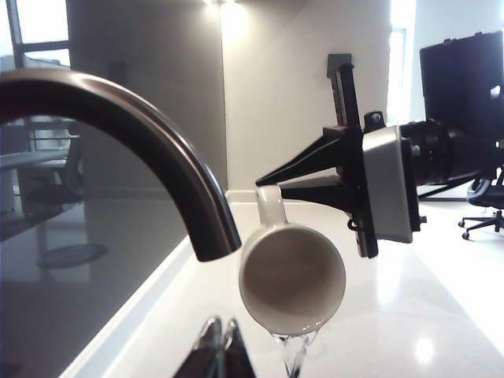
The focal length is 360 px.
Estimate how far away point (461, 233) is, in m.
3.060
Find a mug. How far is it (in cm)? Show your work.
Position in the image: (291, 279)
Edges: (242, 301), (316, 232)
Size in pixels = sqrt((316 - 242)^2 + (301 - 232)^2) = 101 px
Physical size: about 8.5 cm
Depth = focal length * physical size / size in pixels = 360 * 8.5 / 101 = 30.3 cm
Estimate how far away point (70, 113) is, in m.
0.164
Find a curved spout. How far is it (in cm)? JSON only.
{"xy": [88, 98], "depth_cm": 16.1}
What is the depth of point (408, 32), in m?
3.313
